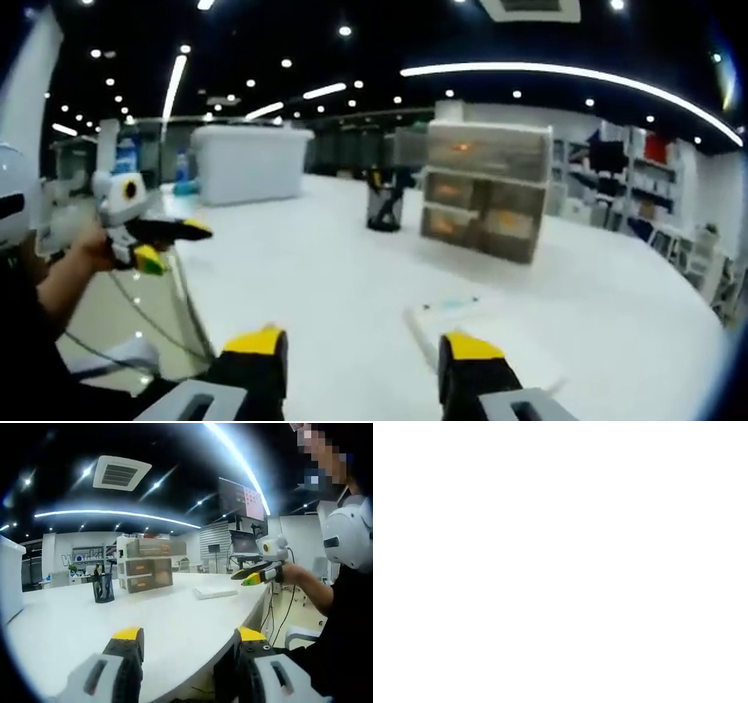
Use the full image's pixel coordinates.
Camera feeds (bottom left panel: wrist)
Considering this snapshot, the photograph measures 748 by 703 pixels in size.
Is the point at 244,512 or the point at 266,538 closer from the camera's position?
the point at 244,512

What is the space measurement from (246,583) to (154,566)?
0.379 meters

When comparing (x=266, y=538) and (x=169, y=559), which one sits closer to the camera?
(x=169, y=559)

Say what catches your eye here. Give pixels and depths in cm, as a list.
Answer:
- pen cup (103,589): 34.2 cm
- hanging screen (244,500): 92.2 cm

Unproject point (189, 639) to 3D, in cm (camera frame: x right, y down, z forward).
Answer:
(0.1, 10.5, 17.0)

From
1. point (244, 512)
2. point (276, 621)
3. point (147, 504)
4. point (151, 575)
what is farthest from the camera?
point (147, 504)

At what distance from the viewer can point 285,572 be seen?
27.1cm

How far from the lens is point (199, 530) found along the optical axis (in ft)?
19.055

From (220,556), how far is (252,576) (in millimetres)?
5263

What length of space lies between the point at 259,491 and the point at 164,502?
2784 mm

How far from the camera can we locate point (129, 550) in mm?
427

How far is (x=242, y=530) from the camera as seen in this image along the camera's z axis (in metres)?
4.675

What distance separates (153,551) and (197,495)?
3.469m

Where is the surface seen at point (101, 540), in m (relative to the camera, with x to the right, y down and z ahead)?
(-3.723, -1.266, 4.129)

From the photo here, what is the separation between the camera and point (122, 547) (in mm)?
464

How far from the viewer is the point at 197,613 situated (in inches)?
10.55

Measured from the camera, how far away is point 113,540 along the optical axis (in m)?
4.560

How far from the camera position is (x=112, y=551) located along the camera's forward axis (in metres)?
4.405
